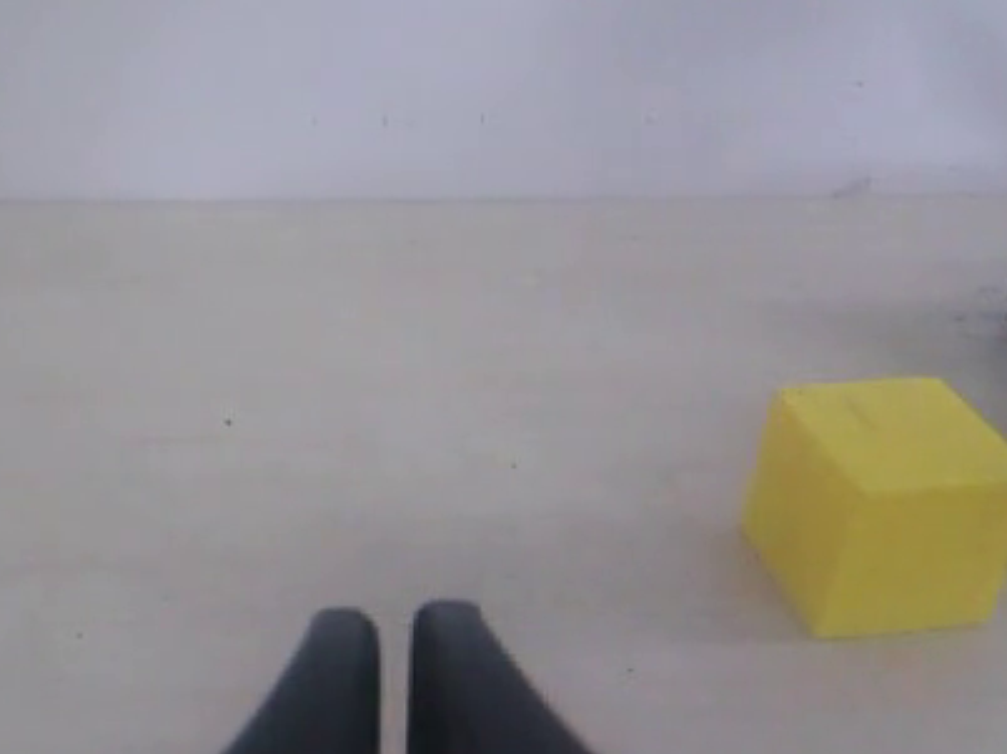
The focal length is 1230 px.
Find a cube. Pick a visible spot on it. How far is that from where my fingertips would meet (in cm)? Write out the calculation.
Where the fingertips would meet: pixel (412, 741), depth ≈ 12.0 cm
Cube: pixel (888, 504), depth ≈ 36.4 cm
Forward = object depth - fingertip depth = 36.4 - 12.0 = 24.4 cm
Right of the fingertips ≈ 14.3 cm
Down from the fingertips ≈ -0.5 cm
Distance = √(forward² + right² + down²) = √(24.4² + 14.3² + (-0.5)²) = 28.3 cm
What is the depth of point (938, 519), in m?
0.371
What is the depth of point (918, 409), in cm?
40.1
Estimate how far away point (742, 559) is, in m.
0.426
